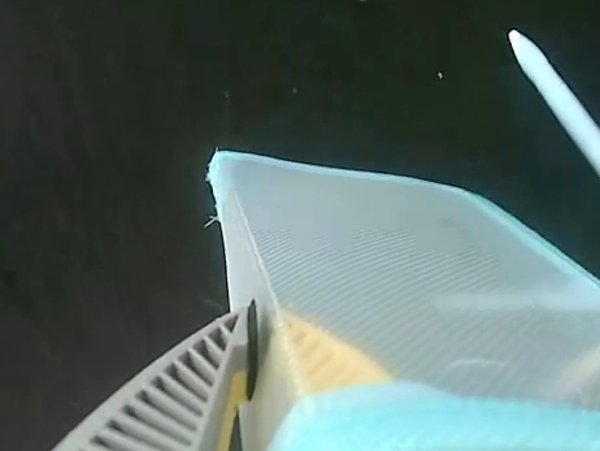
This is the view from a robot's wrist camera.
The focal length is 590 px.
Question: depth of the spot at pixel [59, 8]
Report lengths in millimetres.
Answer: 376 millimetres.

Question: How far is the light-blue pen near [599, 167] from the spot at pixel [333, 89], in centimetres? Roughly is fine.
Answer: 15 centimetres.

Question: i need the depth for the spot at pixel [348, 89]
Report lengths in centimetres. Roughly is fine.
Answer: 33 centimetres.

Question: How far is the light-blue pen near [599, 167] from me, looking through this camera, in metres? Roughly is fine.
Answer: 0.30 metres.

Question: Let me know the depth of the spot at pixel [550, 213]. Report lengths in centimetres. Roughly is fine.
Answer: 30 centimetres.

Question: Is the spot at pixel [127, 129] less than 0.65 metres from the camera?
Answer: Yes.

